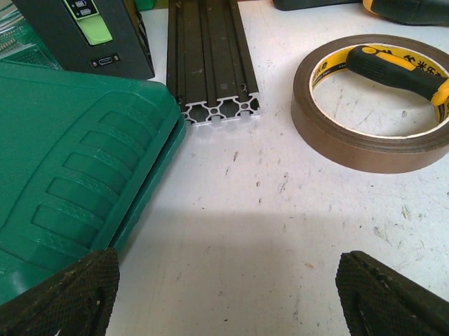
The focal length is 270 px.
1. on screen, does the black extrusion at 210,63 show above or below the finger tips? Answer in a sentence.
The black extrusion at 210,63 appears above the finger tips in the photo.
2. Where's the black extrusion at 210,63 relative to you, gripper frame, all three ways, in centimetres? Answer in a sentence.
Head 1.5 cm left, 5.7 cm up and 13.4 cm forward.
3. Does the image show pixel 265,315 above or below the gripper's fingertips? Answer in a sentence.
Pixel 265,315 appears below the gripper's fingertips in the image.
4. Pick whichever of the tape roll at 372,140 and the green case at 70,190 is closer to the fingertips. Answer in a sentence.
The answer is the green case.
